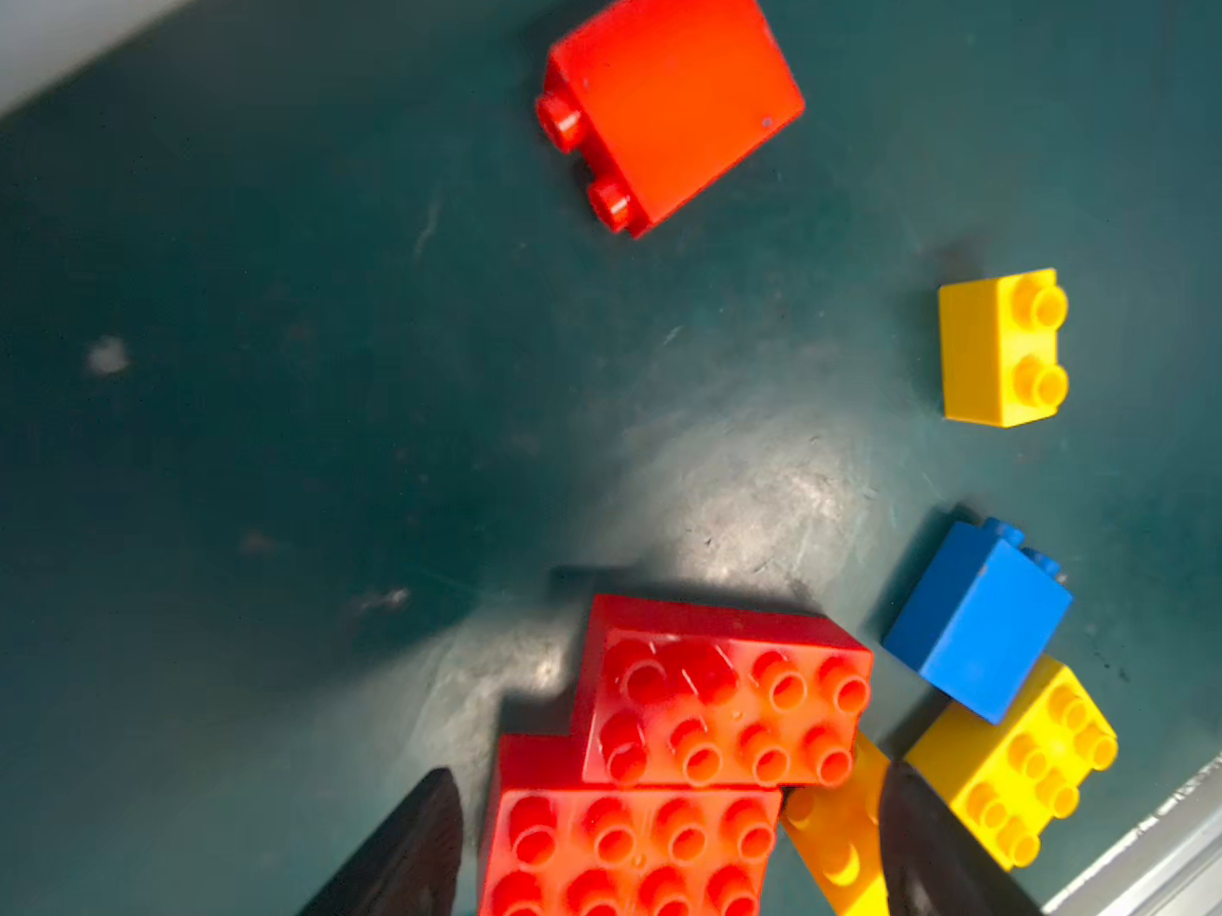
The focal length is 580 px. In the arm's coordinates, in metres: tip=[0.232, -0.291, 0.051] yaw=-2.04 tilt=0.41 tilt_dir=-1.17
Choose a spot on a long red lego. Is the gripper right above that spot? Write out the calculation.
Long red lego: pixel (670, 82)
Where the gripper would land: (633, 698)
Error right in the picture ~ 0.008 m
Error up in the picture ~ 0.107 m
Picture right, in the arm's axes = (cos(yaw), sin(yaw)) = (cos(-2.04), sin(-2.04)) = (-0.452, -0.892)
Picture up, in the arm's axes = (-sin(yaw), cos(yaw)) = (0.892, -0.452)
Move = error right * picture right + error up * picture up = 0.008 * (-0.452, -0.892) + 0.107 * (0.892, -0.452) = (0.092, -0.055) m
Target = tip + move = (0.232, -0.291) + (0.092, -0.055) = (0.324, -0.346) m
Distance to move = sqrt(0.092**2 + (-0.055)**2) = 0.107 m
Lined up (within 0.02 m)? 0.107 >= 0.02, so no
